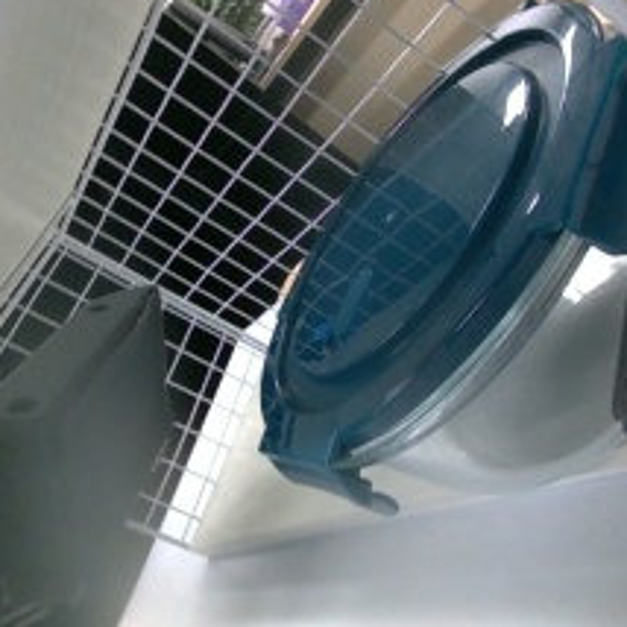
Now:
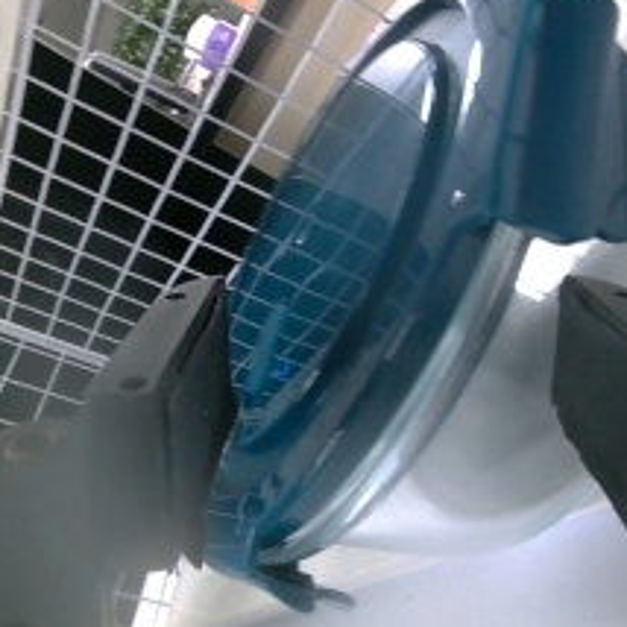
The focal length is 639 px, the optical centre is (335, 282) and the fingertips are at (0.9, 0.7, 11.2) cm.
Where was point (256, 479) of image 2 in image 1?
[332, 403]
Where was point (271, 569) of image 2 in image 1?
[338, 471]
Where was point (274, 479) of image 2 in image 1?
[350, 406]
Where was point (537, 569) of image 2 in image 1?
[541, 518]
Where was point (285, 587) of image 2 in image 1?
[353, 483]
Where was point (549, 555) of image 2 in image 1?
[552, 507]
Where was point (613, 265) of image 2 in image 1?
out of view
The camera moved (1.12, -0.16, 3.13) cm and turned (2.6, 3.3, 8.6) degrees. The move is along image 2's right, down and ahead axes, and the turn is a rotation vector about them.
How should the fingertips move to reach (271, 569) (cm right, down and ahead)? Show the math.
Same point in image 1: (338, 471)
Lens distortion: small
Without the rotation = (338, 471) rotated by (-2.6, -3.3, -8.6) degrees = (332, 503)
Disparity in y = 503 − 569 = -66 px
Pixels from centre = 503 − 282 = 221 px
Depth = (focal length × move down − pixels from centre × move ahead) ÷ disparity = (639 × (-0.16) − 221 × 3.13) ÷ (-66) = (-102.24 − 691.73) ÷ (-66) = -793.97 ÷ (-66) = 12.0 cm
Right of the camera = (x − centre x) × depth ÷ focal length = (271 − 335) × 12.0 ÷ 639 = -1.2 cm
Down from the camera = (y − centre y) × depth ÷ focal length = (569 − 282) × 12.0 ÷ 639 = 5.4 cm
Offset = (right, down, depth) − fingertips = (-1.2, 5.4, 12.0) − (0.9, 0.7, 11.2) = (-2.1, 4.7, 0.8) cm
Would closing now pinch that exact spot? no
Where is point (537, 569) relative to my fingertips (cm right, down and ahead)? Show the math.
Same point in image 1: (541, 518)
Lens distortion: small
Without the rotation = (541, 518) rotated by (-2.6, -3.3, -8.6) degrees = (539, 516)
Disparity in y = 516 − 569 = -53 px
Pixels from centre = 516 − 282 = 234 px
Depth = (focal length × move down − pixels from centre × move ahead) ÷ disparity = (639 × (-0.16) − 234 × 3.13) ÷ (-53) = (-102.24 − 732.42) ÷ (-53) = -834.66 ÷ (-53) = 15.7 cm
Right of the camera = (x − centre x) × depth ÷ focal length = (537 − 335) × 15.7 ÷ 639 = 5.0 cm
Down from the camera = (y − centre y) × depth ÷ focal length = (569 − 282) × 15.7 ÷ 639 = 7.1 cm
Offset = (right, down, depth) − fingertips = (5.0, 7.1, 15.7) − (0.9, 0.7, 11.2) = (4.1, 6.4, 4.5) cm
Would closing now pinch that exact spot? no
